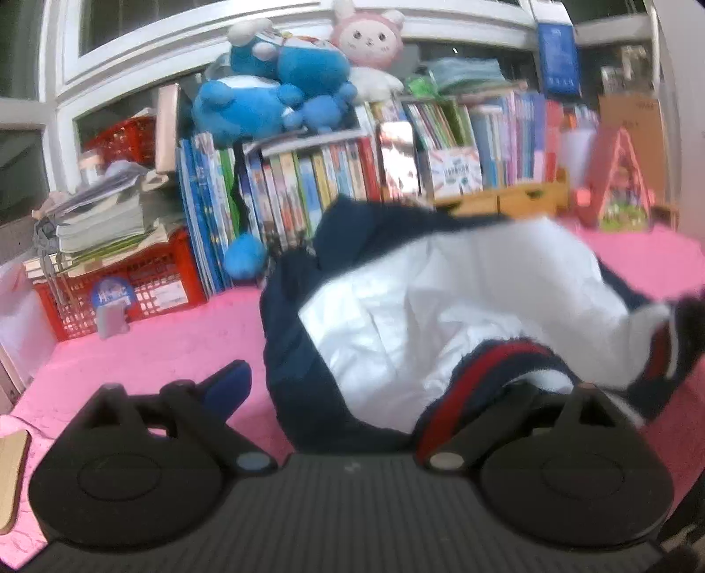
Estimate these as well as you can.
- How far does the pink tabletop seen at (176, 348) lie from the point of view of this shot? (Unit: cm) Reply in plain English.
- The camera sees the pink tabletop seen at (176, 348) at a depth of 40.1 centimetres.
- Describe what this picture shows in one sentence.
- A black gripper reaches toward a rumpled navy and white garment with red trim on a pink surface, with books, plush toys and red baskets lined up by the windows behind it.
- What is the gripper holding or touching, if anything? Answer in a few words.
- Part of the dark and white garment
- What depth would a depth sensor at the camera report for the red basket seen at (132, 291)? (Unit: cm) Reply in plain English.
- The estimated depth of the red basket seen at (132, 291) from the camera is 49.6 centimetres.
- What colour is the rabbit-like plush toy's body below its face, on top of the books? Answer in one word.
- White
